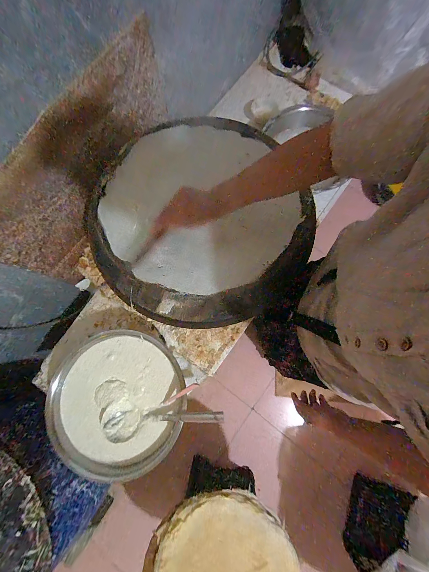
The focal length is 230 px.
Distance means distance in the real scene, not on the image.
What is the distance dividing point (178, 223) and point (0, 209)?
402 millimetres

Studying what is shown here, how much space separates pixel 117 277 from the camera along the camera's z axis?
0.536 meters

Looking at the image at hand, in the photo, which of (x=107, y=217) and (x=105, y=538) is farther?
(x=105, y=538)

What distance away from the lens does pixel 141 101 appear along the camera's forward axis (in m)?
0.657

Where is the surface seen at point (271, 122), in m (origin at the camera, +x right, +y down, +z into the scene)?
(0.206, -0.595, 0.833)

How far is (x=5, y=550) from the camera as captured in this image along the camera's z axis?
0.495m

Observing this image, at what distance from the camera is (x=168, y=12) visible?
61.8 cm

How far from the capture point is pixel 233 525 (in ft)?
2.501

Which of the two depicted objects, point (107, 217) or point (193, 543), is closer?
point (107, 217)

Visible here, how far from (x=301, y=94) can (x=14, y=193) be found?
3.538 ft

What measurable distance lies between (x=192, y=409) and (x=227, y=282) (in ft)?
1.235

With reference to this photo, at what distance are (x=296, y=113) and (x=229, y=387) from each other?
4.290 feet

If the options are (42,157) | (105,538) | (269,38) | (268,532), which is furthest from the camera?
(105,538)

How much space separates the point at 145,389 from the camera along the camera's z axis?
0.683m

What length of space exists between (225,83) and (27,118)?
0.786 metres

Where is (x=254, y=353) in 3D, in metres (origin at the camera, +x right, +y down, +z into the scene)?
(0.235, 0.401, 1.361)

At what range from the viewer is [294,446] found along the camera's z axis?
117.5cm

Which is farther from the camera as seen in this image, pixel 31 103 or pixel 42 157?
pixel 42 157

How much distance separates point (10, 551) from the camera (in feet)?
1.633

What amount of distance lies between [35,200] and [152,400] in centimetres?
61.9

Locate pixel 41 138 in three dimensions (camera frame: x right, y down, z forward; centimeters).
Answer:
(-37.8, -32.3, 50.1)

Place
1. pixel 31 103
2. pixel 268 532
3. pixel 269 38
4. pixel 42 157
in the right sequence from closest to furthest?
pixel 31 103
pixel 42 157
pixel 268 532
pixel 269 38

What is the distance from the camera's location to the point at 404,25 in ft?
2.342
